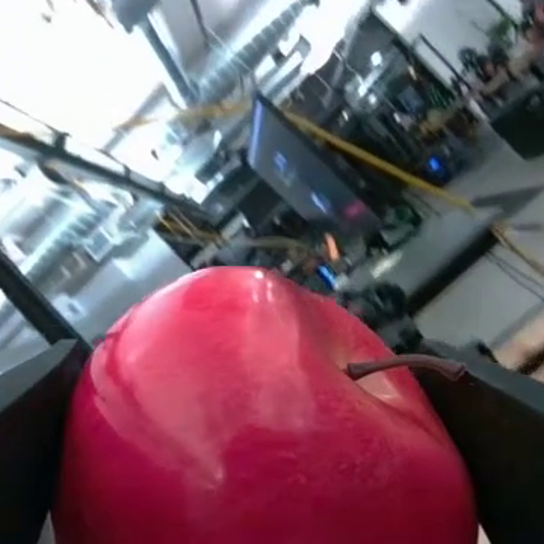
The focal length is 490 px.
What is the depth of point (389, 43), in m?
5.15
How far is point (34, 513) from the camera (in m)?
0.09
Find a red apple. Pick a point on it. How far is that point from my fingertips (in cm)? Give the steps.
Where the fingertips would meet: at (258, 358), depth ≈ 10.9 cm
Red apple: at (236, 448), depth ≈ 7.1 cm
Forward = object depth − fingertip depth = 7.1 − 10.9 = -3.8 cm
Right of the fingertips ≈ -0.7 cm
Down from the fingertips ≈ 0.6 cm
Straight-line distance = √(forward² + right² + down²) = √((-3.8)² + (-0.7)² + 0.6²) = 3.9 cm
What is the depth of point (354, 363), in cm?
8.7
